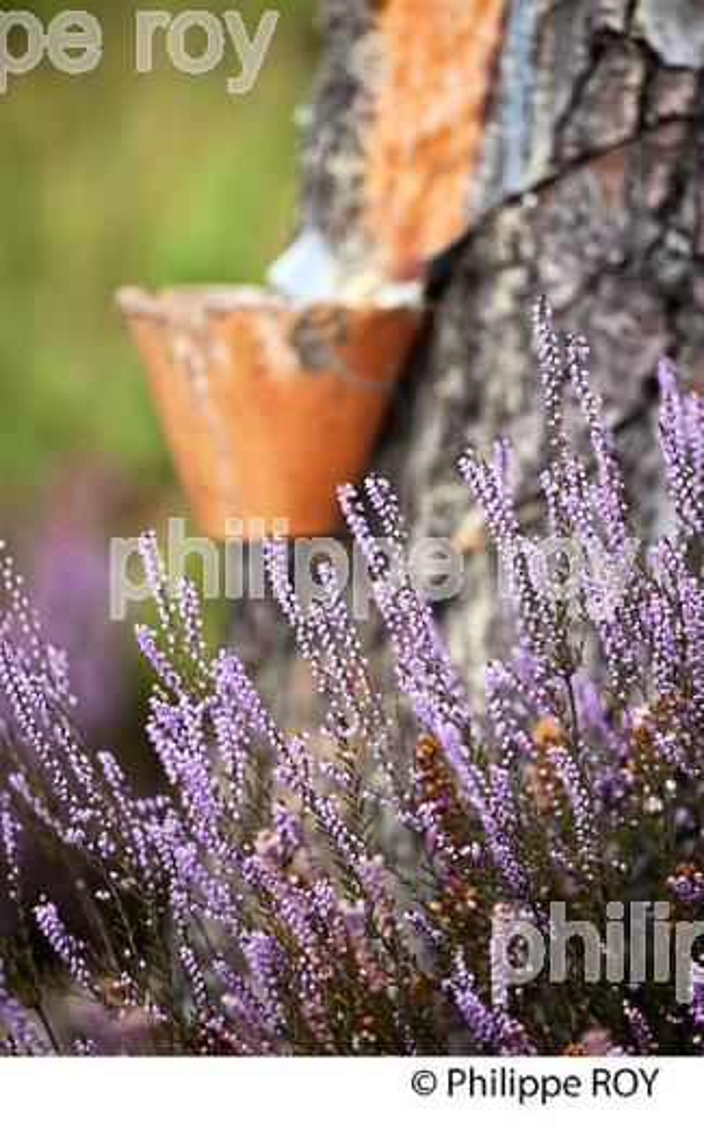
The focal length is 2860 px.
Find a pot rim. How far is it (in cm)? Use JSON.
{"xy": [248, 300], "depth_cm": 127.2}
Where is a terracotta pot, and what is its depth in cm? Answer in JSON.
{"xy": [267, 397], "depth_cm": 129.3}
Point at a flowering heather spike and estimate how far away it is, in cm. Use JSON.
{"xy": [601, 447], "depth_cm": 101.9}
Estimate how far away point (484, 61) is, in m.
1.28
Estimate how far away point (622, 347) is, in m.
1.24
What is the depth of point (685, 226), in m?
1.23
